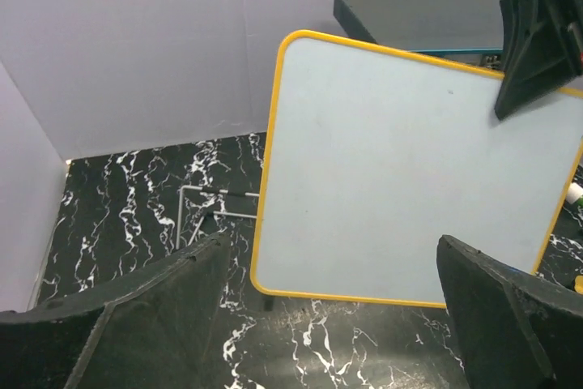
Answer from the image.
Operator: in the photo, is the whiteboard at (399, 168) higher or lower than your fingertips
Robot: higher
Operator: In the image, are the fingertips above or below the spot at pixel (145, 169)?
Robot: below
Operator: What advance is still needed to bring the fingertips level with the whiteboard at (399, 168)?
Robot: 17.8 cm
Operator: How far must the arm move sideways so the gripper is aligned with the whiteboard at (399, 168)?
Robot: right 6.8 cm
